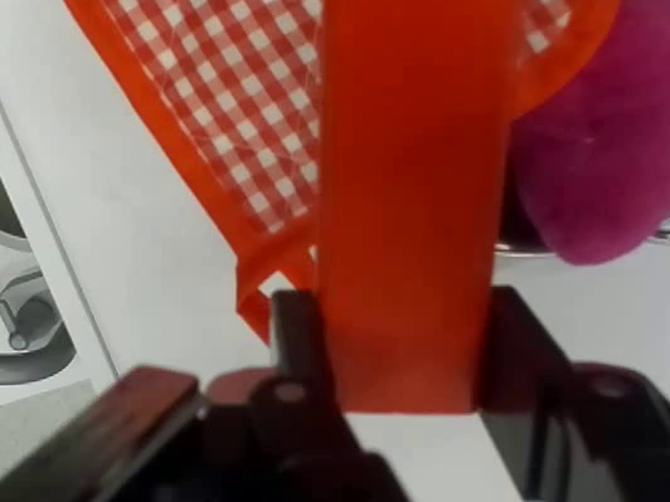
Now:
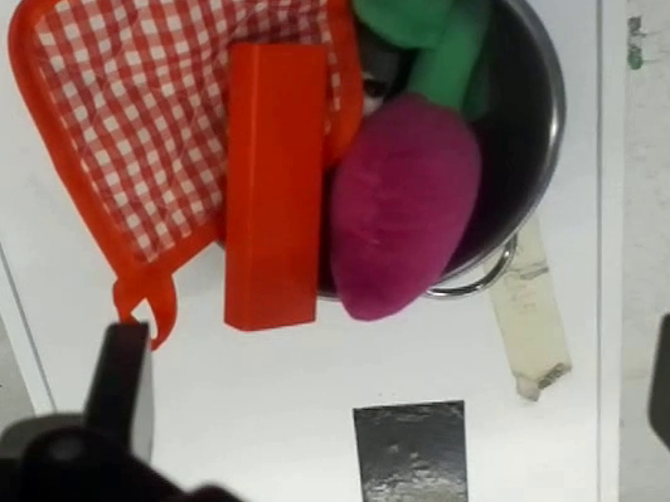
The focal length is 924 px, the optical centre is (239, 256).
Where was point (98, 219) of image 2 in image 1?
[193, 169]
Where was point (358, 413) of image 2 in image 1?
hidden
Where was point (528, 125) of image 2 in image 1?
out of view
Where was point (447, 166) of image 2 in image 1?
out of view
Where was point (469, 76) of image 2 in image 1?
out of view
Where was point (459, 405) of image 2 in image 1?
out of view
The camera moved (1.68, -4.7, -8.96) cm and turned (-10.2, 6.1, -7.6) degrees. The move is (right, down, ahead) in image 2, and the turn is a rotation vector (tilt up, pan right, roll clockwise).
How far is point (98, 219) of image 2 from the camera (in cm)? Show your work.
Match in image 1: (193, 169)
Lens distortion: small
Without the rotation = (193, 169) rotated by (10.2, -6.1, 7.6) degrees = (114, -16)
Parallax in y = -16 - 219 = -235 px
Pixels from centre = -16 - 256 = -272 px
Depth = (focal length × move down - pixels from centre × move ahead) / parallax = (924 × (-4.7) - (-272) × (-8.96)) / (-235) = (-4342.8 - 2437.12) / (-235) = -6779.92 / (-235) = 28.9 cm
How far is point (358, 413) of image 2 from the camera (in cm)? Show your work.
Match in image 1: hidden, so can't triangulate
Depth by eye ≈ 40.6 cm
